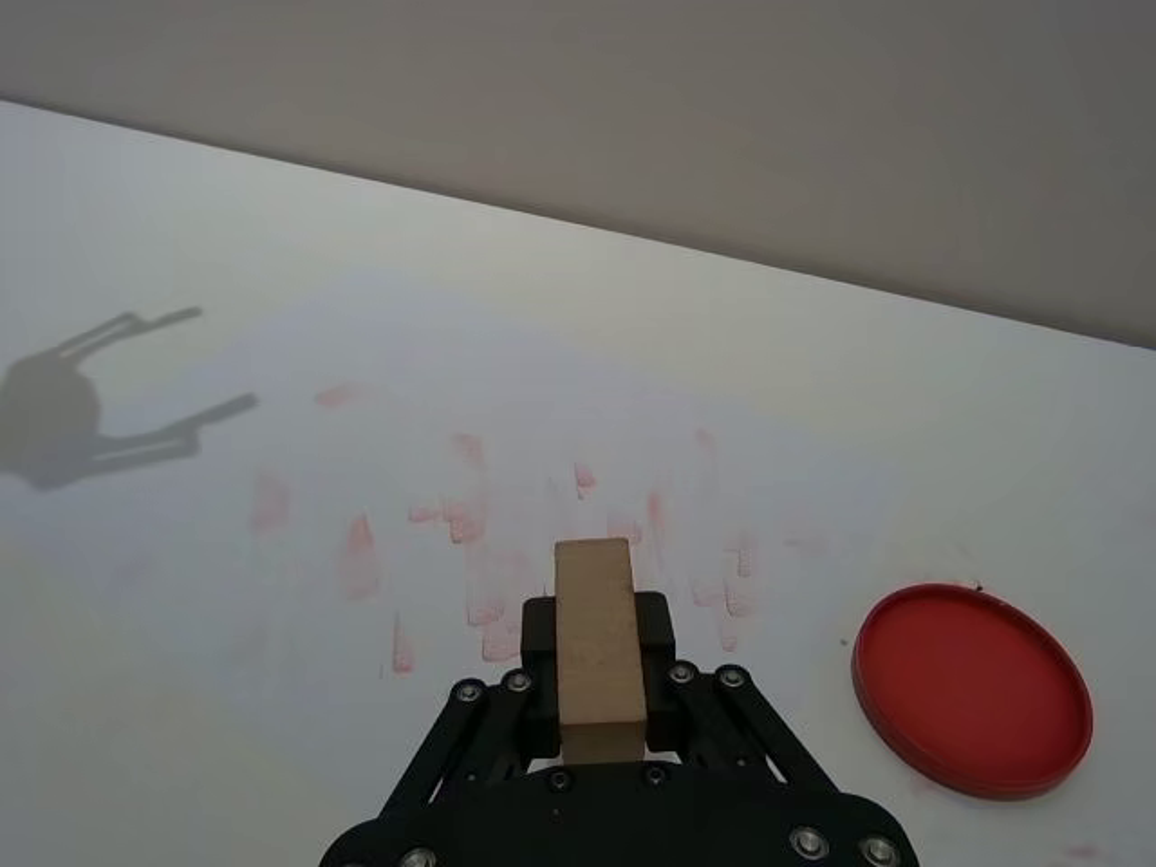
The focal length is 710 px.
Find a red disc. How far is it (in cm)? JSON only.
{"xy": [974, 687], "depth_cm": 22.1}
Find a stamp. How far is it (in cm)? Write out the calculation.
Pixel: (595, 605)
Endpoints: (557, 652), (639, 648)
Apparent size = √((639 - 557)² + (652 - 648)²) = 82 px
Physical size ≈ 1.7 cm
Distance from the camera = focal length · physical size / apparent size = 710 · 1.7 / 82 = 14.7 cm
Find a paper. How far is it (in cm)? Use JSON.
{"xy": [526, 387], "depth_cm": 32.3}
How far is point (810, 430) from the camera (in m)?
0.297
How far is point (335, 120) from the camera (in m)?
0.466
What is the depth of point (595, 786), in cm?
10.7
